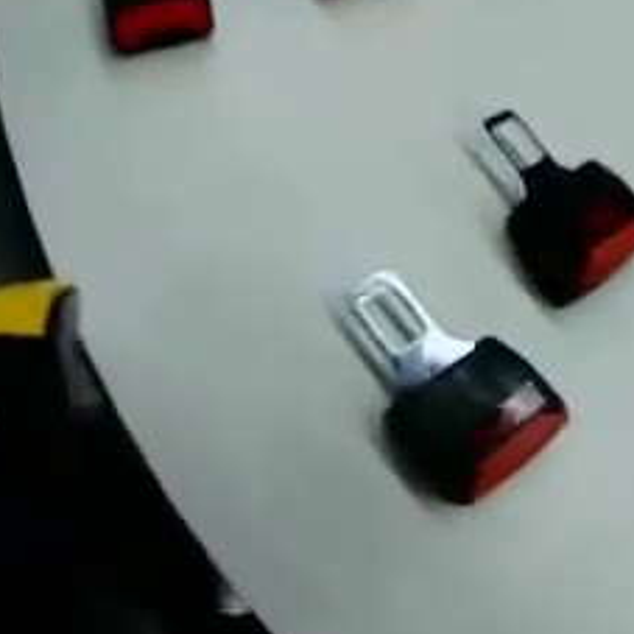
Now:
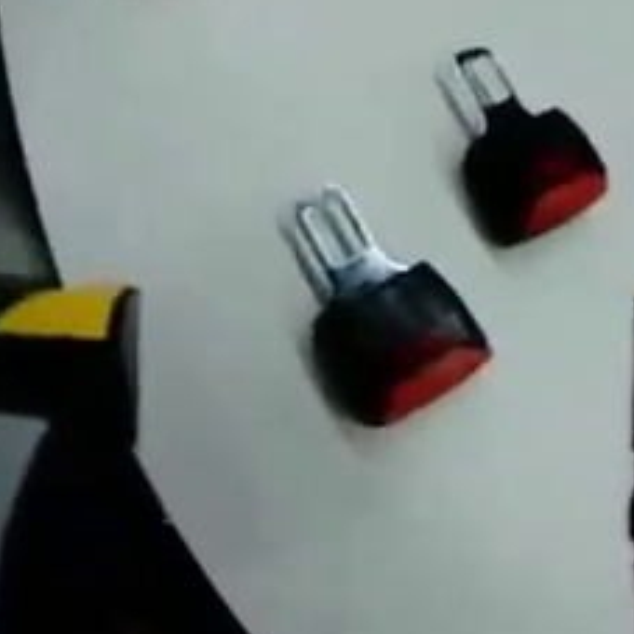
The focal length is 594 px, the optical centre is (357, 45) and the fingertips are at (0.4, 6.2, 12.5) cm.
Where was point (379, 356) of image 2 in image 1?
[460, 437]
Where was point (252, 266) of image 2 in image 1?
[313, 365]
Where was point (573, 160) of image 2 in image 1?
[617, 210]
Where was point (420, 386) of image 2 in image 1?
[503, 460]
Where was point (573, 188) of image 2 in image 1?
[621, 238]
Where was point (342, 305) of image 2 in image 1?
[411, 392]
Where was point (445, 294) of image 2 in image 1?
[517, 365]
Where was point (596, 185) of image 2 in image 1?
out of view
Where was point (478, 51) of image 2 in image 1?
[506, 114]
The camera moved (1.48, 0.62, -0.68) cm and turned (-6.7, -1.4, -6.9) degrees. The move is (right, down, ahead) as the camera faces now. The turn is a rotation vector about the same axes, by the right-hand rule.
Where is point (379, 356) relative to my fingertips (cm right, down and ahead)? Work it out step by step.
Match in image 1: (460, 437)
Lens distortion: too large to triangulate
Depth ≈ 17.1 cm
Right of the camera ≈ 0.7 cm
Down from the camera ≈ 9.9 cm
From the fingertips = (right, down, depth) − fingertips = (0.7, 9.9, 17.1) − (0.4, 6.2, 12.5) = (0.3, 3.7, 4.6) cm
Would the fingertips close on that exact spot? no
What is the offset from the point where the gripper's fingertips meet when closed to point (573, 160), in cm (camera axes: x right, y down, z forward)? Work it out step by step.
Match in image 1: (617, 210)
Lens distortion: too large to triangulate
Depth ≈ 22.3 cm
Right of the camera ≈ 8.6 cm
Down from the camera ≈ 4.6 cm
From the fingertips = (right, down, depth) − fingertips = (8.6, 4.6, 22.3) − (0.4, 6.2, 12.5) = (8.2, -1.6, 9.8) cm
Would the fingertips close on that exact spot? no
